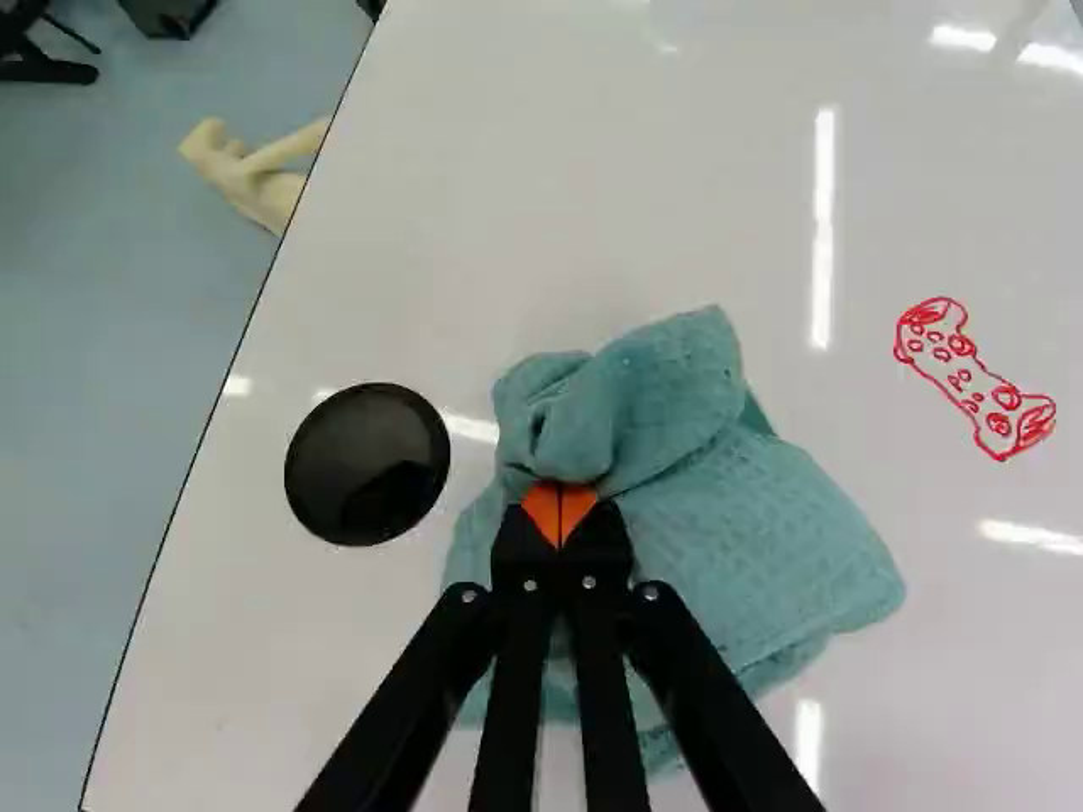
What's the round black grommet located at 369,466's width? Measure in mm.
About 90 mm
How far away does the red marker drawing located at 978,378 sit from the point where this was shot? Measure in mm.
About 226 mm
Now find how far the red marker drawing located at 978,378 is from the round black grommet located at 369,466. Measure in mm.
About 348 mm
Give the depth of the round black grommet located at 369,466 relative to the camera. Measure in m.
About 0.218 m
